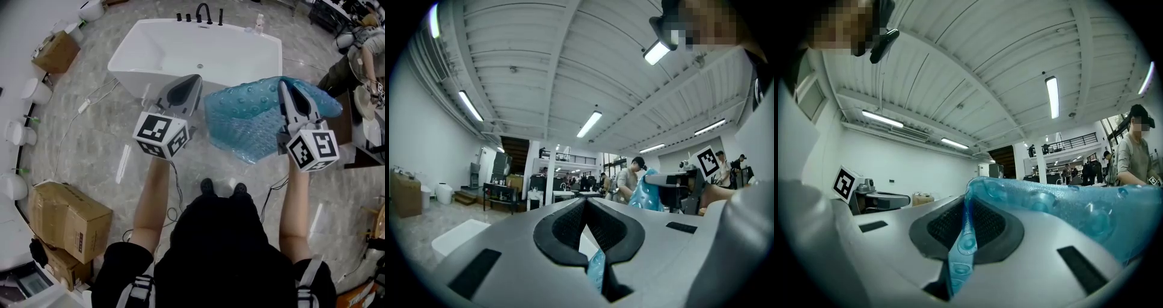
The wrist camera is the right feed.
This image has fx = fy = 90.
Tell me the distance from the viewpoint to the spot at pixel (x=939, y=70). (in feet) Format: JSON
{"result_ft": 3.8}

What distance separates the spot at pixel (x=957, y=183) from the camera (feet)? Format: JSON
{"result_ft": 14.6}

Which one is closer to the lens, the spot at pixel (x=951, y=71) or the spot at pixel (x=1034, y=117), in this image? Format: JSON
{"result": "spot at pixel (x=951, y=71)"}

